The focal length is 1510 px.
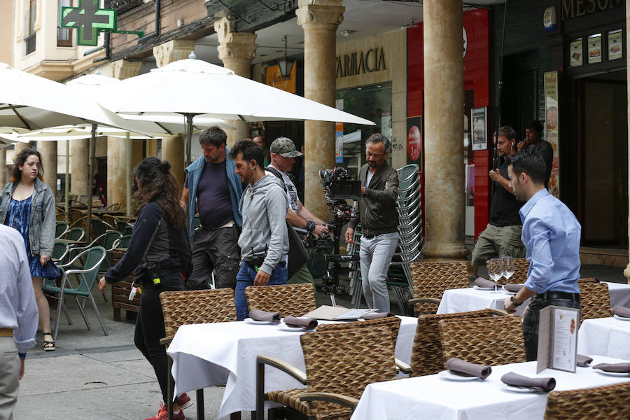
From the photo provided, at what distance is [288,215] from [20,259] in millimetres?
5989

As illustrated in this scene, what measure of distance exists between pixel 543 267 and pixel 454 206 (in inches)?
386

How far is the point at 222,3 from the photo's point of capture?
29.2 m

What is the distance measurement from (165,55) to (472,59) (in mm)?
9322

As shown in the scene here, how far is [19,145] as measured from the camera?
196 ft

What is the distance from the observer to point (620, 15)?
73.0 ft

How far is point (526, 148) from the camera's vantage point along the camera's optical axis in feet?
54.1

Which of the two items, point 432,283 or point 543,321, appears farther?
point 432,283

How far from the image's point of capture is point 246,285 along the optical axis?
1165cm

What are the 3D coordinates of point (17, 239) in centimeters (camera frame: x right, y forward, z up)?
(-134, 680, -13)

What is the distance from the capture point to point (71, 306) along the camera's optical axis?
19.8 meters

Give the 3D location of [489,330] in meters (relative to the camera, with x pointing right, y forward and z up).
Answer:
(0.93, 8.06, -0.64)

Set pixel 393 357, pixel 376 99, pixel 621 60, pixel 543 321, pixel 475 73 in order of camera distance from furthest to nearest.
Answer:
pixel 376 99, pixel 475 73, pixel 621 60, pixel 393 357, pixel 543 321

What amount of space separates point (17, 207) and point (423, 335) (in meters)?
7.45

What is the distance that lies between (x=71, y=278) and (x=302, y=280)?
14589 mm

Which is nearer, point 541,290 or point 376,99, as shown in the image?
point 541,290

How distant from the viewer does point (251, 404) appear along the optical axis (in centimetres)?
847

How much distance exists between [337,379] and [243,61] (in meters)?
22.3

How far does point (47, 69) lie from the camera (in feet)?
174

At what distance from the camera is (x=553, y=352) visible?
678cm

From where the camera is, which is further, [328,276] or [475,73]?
[475,73]

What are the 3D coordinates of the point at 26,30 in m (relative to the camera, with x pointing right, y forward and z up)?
(-11.58, 60.81, 7.22)

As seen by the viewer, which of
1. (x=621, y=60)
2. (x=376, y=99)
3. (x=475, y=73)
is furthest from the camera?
(x=376, y=99)
